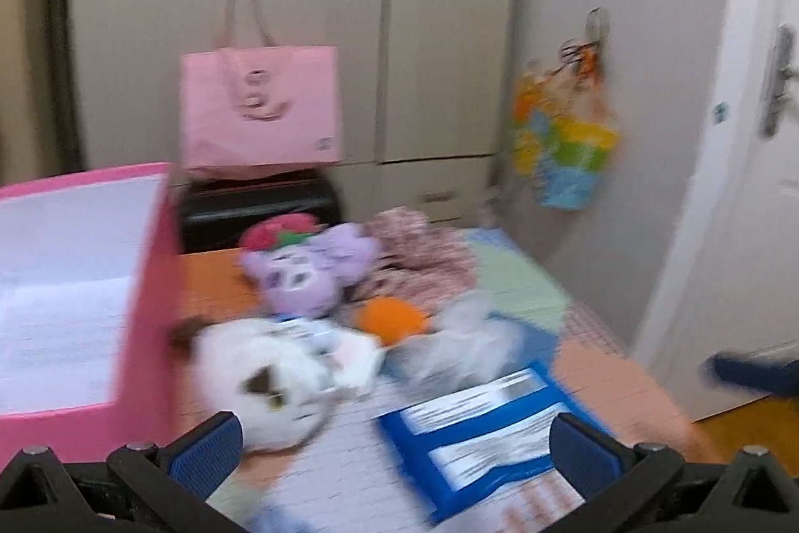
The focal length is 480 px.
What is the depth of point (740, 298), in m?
0.86
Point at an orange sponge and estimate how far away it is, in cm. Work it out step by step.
Location: (386, 317)
Edges: (379, 339), (405, 301)
Span in the image = sqrt((405 - 379)**2 + (339 - 301)**2) = 46 px
Real span ~ 3.2 cm
Depth = focal length * real span / span in the image = 480 * 3.2 / 46 = 33.4 cm
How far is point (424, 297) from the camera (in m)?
0.36
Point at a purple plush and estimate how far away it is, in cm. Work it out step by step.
Location: (301, 280)
Edges: (260, 290), (377, 257)
Span in the image = sqrt((377 - 260)**2 + (290 - 257)**2) = 122 px
Real span ~ 9.5 cm
Depth = focal length * real span / span in the image = 480 * 9.5 / 122 = 37.4 cm
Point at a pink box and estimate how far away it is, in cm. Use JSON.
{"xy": [24, 326], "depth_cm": 32.6}
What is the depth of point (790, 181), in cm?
71.2
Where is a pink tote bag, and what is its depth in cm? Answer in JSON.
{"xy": [257, 110], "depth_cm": 85.8}
